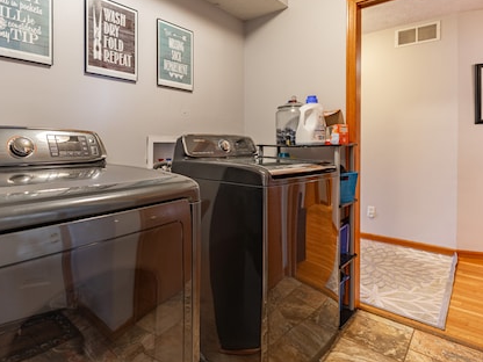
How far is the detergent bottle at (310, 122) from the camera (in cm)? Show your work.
Edge pixels: (310, 95), (310, 144)
Real size ≈ 33.3 cm
Size in the image = 144 − 95 = 49 px
Focal length ≈ 310 px
Depth = focal length × real size / size in the image = 310 × 33.3 / 49 = 210.7 cm
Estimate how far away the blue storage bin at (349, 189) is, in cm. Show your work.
Edge pixels: (348, 170), (348, 204)
Real size ≈ 21.8 cm
Size in the image = 204 − 170 = 34 px
Depth = focal length × real size / size in the image = 310 × 21.8 / 34 = 198.8 cm
